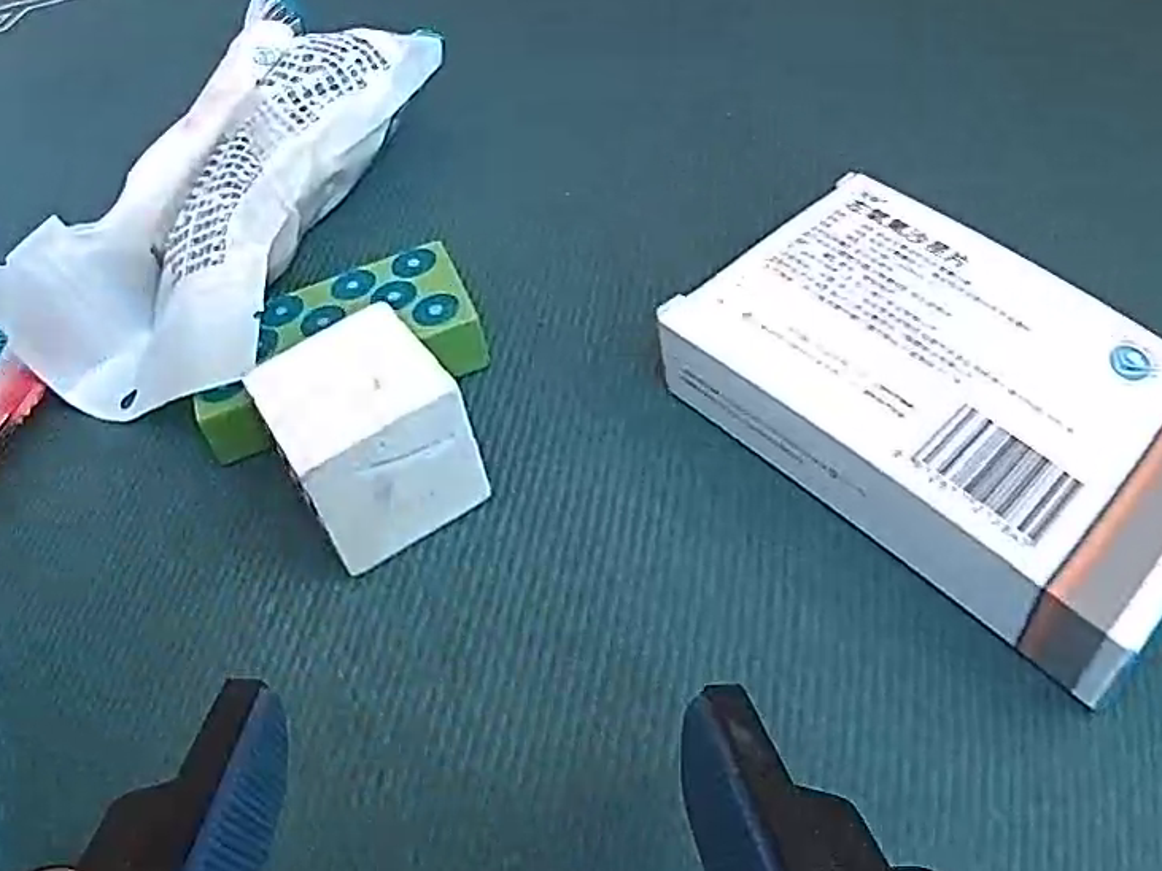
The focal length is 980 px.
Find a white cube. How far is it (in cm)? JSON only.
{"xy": [364, 414], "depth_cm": 15.7}
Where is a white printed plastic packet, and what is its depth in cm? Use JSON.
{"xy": [135, 307], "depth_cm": 21.2}
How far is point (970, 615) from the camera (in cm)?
14.2
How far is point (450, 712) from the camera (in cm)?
15.3
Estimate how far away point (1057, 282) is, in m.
0.16
